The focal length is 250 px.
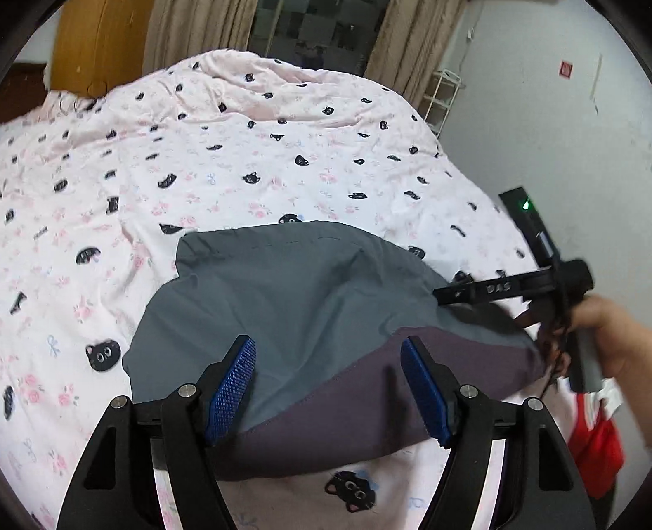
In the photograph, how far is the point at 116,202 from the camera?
0.251 m

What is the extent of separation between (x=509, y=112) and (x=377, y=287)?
5.636 feet

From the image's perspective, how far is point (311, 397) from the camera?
0.419ft

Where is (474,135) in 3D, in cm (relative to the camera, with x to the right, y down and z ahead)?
(105.2, -92.8, 139.6)

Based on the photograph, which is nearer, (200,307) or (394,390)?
(394,390)

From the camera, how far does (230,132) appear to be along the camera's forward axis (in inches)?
19.09

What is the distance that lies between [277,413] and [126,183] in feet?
1.270

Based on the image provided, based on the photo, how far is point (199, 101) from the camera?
534 millimetres

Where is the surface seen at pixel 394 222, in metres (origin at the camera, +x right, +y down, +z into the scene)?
(0.098, -0.062, 0.352)

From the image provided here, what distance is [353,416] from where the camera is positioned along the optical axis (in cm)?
12.4

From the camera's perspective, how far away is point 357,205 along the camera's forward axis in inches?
14.21

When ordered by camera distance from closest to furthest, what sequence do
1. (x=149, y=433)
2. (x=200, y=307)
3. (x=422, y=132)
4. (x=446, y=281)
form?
(x=149, y=433)
(x=200, y=307)
(x=446, y=281)
(x=422, y=132)

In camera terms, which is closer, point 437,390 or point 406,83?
point 437,390

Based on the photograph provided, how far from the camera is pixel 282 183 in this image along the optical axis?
1.151ft

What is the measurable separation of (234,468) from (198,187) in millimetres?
328

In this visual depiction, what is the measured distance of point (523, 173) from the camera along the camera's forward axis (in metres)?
1.061

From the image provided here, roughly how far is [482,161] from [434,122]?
2.026 ft

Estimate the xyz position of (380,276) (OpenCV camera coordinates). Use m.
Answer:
(0.047, 0.010, 0.217)

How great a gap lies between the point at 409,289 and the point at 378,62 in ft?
6.776

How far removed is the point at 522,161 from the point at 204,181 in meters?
1.587

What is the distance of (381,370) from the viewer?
145 mm

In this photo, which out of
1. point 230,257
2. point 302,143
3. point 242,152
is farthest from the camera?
point 302,143

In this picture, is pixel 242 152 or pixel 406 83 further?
pixel 406 83
